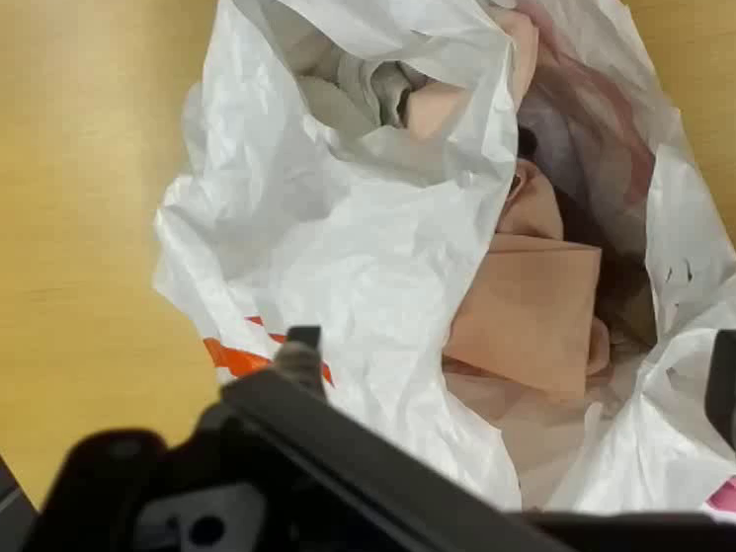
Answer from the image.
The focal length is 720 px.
i need the depth for the spot at pixel (244, 209)
(Unit: inches) Digits only. -> 15.7
i need the depth for the spot at pixel (158, 360)
(Unit: inches) Digits only. -> 28.5
How far away from the viewer does the bag @ (378, 239) sit (inches)? Digits only. -> 12.1
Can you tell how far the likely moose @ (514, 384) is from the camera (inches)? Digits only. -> No likely moose in this image.
